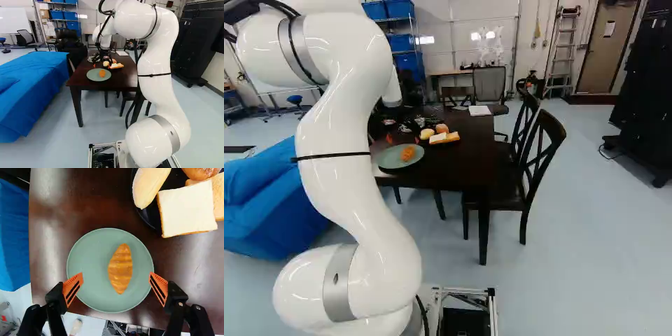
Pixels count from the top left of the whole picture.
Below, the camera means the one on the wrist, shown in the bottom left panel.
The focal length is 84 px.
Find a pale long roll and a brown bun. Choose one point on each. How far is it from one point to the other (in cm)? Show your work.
Pale long roll: at (148, 185), depth ≈ 16.9 cm
Brown bun: at (201, 172), depth ≈ 15.6 cm
Offset in the image plane ≈ 10.9 cm
Depth offset = 16.9 - 15.6 = 1.3 cm
Straight-line distance = √(offset in the image plane² + depth offset²) = √(10.9² + 1.3²) = 11.0 cm
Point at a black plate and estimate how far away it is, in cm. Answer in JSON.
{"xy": [149, 213], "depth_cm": 22.1}
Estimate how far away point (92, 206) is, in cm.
23.9
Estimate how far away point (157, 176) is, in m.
0.163
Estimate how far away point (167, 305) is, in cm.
11.6
